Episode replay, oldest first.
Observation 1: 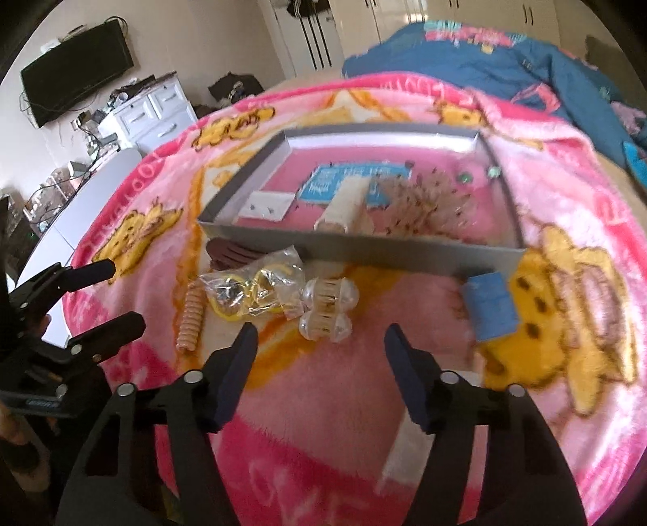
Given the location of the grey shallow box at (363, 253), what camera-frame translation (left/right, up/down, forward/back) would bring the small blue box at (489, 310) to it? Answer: left: 74 mm, up: 38 mm, forward: 59 mm
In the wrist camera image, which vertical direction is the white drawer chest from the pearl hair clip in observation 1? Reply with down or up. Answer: up
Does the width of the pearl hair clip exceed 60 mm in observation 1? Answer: no
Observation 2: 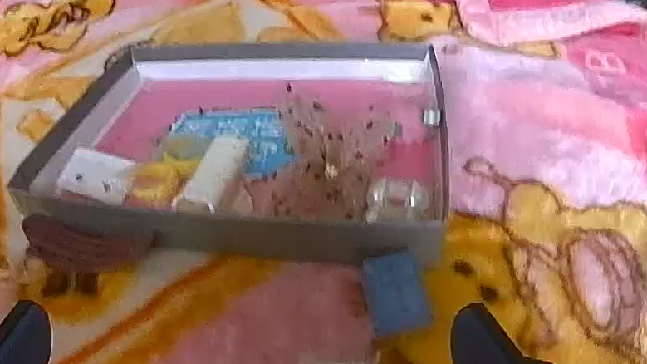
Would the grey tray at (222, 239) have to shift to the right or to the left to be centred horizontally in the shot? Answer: right
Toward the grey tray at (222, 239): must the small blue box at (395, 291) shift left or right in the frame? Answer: left
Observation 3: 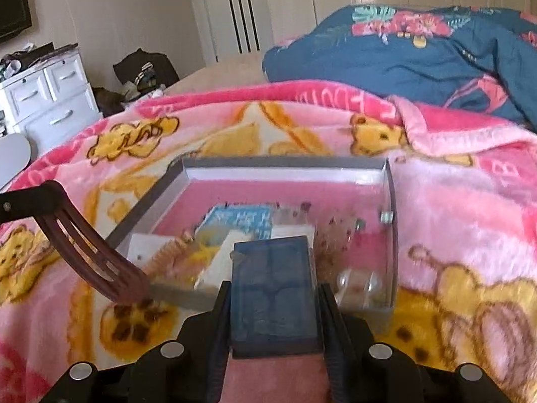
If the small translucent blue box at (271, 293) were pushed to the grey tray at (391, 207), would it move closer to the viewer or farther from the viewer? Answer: farther
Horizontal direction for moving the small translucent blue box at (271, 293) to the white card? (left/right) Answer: left
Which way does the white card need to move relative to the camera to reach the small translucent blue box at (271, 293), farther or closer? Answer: closer
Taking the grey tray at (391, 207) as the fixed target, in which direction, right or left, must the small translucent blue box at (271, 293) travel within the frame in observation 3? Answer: right
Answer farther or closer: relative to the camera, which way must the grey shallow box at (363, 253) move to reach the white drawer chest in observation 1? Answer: farther
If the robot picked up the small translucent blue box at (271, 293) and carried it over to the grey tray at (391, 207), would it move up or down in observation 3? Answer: up
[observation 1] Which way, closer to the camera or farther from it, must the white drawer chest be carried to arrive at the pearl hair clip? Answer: closer
